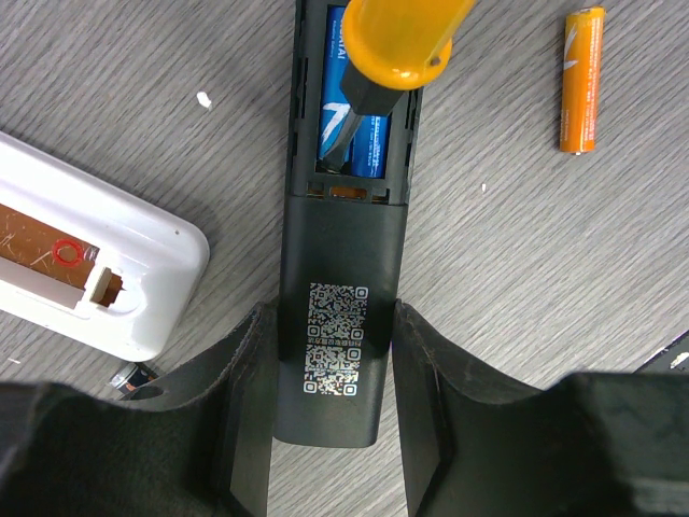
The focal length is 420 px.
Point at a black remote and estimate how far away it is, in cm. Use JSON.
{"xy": [336, 248], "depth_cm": 13.2}
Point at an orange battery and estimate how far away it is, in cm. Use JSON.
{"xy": [581, 79], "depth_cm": 13.2}
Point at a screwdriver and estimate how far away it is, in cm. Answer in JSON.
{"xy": [404, 39], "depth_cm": 6.3}
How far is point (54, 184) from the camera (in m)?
0.12
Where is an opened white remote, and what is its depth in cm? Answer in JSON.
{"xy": [97, 264], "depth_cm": 12.0}
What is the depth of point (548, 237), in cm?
15.5
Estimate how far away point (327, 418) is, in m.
0.14
